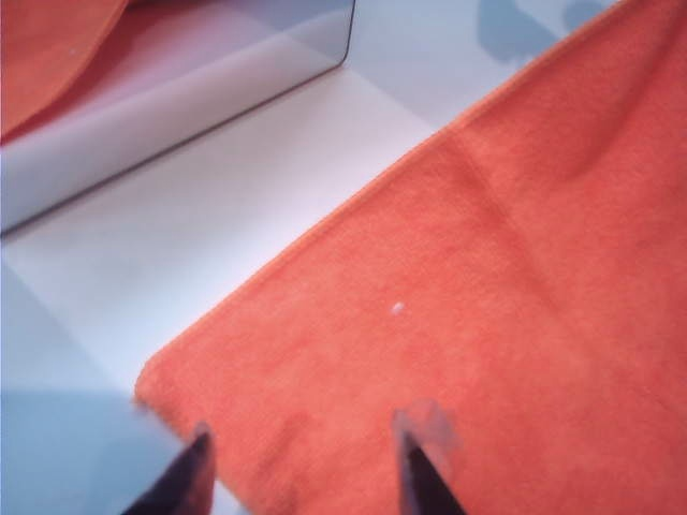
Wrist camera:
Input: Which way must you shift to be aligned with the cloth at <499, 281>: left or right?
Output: right
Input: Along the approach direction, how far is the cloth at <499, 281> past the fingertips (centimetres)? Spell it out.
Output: fourteen centimetres
